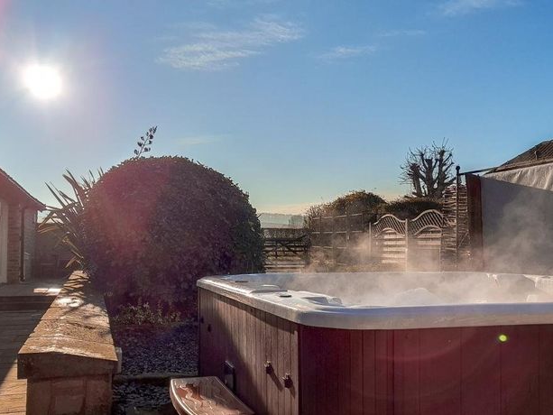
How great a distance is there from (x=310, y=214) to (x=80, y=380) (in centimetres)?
1269

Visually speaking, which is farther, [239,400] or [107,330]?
[107,330]

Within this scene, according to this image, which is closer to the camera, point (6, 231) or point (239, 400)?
point (239, 400)

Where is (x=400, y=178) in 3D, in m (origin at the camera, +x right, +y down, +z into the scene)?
(4.60, -1.08, 21.04)

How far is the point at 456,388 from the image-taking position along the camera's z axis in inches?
79.9

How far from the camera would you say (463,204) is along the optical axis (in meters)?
7.30

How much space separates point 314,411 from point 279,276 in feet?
7.55

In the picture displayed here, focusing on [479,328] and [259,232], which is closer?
[479,328]

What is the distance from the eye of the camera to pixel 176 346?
196 inches

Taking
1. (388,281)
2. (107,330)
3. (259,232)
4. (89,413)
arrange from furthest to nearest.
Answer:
(259,232), (388,281), (107,330), (89,413)

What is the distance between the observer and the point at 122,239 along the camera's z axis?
17.0 ft

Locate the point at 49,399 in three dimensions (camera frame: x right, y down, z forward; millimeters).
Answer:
(-1046, 883, 2650)

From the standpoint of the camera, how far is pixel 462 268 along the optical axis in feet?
23.4

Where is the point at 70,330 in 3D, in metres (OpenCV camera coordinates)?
(-1.18, 0.71, 3.29)

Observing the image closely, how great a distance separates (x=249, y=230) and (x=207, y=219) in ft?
1.70

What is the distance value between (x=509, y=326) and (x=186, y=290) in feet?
11.7

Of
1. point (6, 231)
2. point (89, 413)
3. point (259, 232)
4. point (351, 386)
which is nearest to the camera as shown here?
point (351, 386)

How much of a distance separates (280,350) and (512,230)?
431 centimetres

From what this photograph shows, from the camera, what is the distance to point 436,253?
9.45 metres

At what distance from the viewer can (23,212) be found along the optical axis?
1079 centimetres

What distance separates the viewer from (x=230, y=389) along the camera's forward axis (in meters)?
3.11

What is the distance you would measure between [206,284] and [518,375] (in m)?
2.18

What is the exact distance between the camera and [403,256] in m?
10.2
